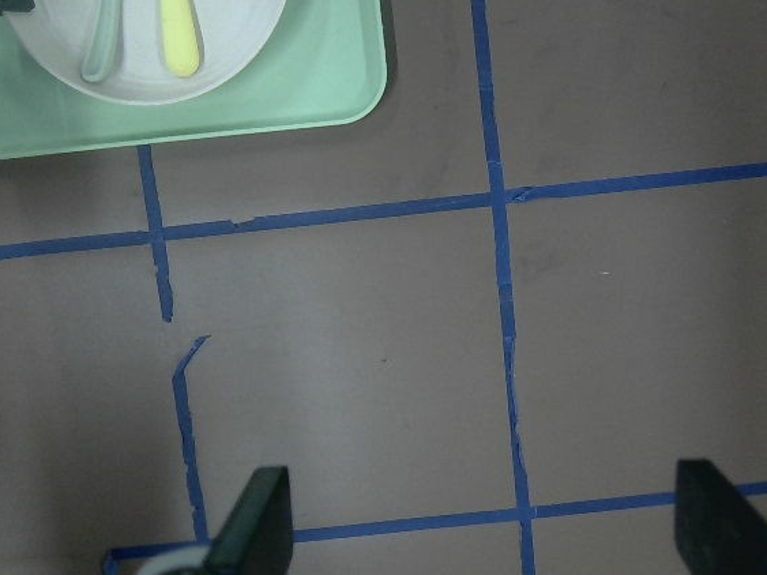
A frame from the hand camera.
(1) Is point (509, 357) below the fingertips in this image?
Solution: no
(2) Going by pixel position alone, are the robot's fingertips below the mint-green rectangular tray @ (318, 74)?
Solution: yes
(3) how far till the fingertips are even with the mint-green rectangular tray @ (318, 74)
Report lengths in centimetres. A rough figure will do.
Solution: 29 cm
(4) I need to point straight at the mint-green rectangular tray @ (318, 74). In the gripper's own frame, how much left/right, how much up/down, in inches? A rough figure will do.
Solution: left by 4 in / up by 6 in
